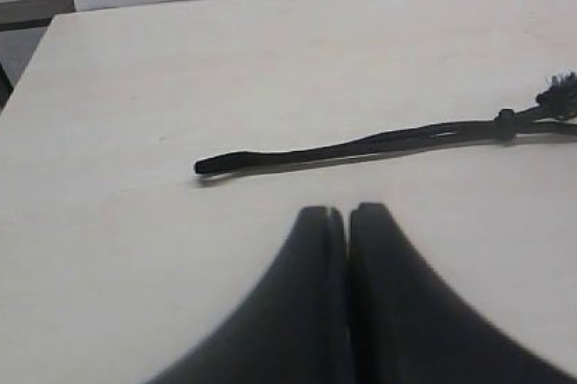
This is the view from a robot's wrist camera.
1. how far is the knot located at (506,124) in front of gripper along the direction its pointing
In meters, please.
About 0.319 meters, forward only.
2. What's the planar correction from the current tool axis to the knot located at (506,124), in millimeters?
It's 107 millimeters right and 101 millimeters down in the gripper's frame.
